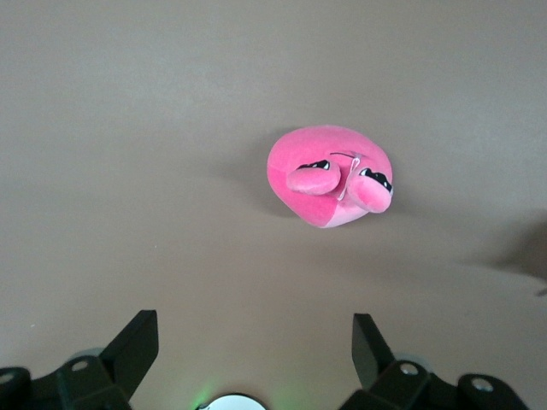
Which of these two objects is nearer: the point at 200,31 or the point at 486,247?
the point at 200,31

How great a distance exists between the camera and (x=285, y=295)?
23.91 inches

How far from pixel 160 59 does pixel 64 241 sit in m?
0.376

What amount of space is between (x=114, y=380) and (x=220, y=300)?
515mm

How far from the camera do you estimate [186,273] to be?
2.002ft

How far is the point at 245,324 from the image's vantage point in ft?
2.045

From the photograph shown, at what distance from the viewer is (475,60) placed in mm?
514

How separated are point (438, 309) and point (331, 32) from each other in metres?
0.511

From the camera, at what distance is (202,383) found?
2.146ft

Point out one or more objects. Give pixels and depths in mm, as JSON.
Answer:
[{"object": "pink toy", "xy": [329, 175], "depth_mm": 361}]

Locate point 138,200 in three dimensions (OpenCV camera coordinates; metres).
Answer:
(-0.246, -0.015, 0.589)

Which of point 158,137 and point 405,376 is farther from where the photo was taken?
point 158,137

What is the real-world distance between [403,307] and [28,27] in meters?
0.802

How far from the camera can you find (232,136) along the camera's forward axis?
1.825ft

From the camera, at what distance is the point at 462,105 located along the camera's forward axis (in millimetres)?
528

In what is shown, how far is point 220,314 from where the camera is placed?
2.043ft

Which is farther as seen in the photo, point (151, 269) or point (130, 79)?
point (151, 269)

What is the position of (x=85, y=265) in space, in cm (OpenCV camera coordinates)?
(-35.8, 10.7, 62.0)
